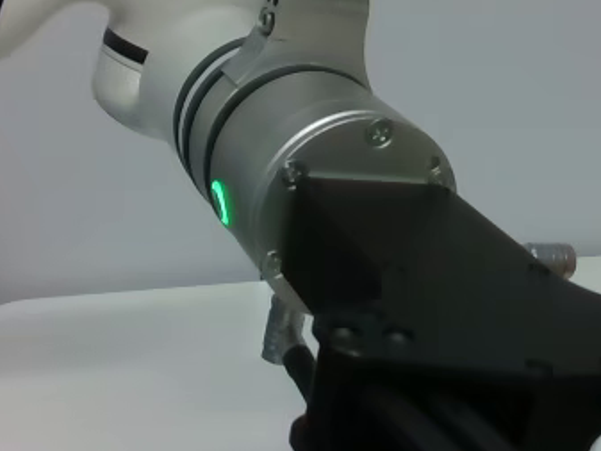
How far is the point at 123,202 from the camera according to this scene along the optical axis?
0.760 metres

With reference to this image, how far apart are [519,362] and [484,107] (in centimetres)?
57.6

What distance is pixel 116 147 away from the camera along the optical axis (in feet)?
2.439

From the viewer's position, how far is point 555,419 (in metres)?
0.191

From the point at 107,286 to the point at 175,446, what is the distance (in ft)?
0.722

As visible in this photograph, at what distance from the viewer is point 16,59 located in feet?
2.349

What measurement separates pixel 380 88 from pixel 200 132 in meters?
0.438

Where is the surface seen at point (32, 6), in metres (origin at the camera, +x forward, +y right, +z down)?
(0.409, -0.098, -0.081)

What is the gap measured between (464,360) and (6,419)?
0.486m

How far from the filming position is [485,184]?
2.535 ft

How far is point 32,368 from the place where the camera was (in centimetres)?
68.1

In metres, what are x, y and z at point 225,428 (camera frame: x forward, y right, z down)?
(0.603, -0.040, 0.111)

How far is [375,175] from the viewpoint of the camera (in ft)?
0.913

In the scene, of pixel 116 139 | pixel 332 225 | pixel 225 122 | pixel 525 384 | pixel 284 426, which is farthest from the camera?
pixel 116 139

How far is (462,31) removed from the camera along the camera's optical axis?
727 mm

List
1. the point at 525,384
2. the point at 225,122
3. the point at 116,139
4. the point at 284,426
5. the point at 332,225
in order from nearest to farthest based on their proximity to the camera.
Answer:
1. the point at 525,384
2. the point at 332,225
3. the point at 225,122
4. the point at 284,426
5. the point at 116,139

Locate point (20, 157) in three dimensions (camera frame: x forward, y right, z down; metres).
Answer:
(0.742, -0.186, -0.046)

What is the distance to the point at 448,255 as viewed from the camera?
0.765 feet

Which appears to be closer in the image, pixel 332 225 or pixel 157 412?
pixel 332 225

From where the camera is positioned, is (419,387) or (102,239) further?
(102,239)

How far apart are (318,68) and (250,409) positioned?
0.342 m

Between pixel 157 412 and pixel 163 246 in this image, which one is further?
pixel 163 246

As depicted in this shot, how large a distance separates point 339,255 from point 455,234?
2.8cm
